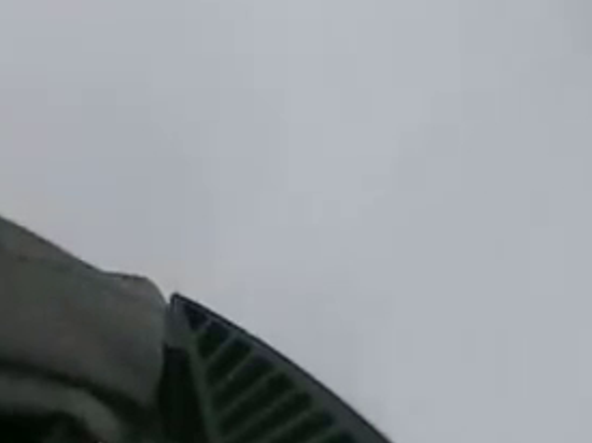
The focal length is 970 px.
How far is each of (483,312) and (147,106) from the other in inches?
7.74

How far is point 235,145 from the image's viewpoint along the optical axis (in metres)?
0.49

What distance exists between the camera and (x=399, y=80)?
551 millimetres

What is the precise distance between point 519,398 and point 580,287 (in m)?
0.07

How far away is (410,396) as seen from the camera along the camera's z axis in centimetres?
48.8

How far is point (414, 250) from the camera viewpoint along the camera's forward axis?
0.53 metres

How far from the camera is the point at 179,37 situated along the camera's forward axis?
446mm

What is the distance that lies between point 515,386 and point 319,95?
6.70 inches

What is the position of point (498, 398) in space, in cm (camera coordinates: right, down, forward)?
(9.3, 8.1, 48.3)

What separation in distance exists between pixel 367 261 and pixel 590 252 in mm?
111

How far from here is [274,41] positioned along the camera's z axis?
1.588 feet

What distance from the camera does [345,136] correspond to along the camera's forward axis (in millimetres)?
539

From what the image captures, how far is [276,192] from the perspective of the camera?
52.0cm

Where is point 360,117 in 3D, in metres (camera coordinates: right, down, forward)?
(0.036, -0.057, 0.542)

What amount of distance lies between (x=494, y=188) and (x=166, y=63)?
0.665 feet

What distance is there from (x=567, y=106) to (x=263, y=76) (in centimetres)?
19.1

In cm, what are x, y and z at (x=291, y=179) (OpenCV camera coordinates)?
(-0.2, -2.2, 52.4)

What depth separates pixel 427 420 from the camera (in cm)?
48.1
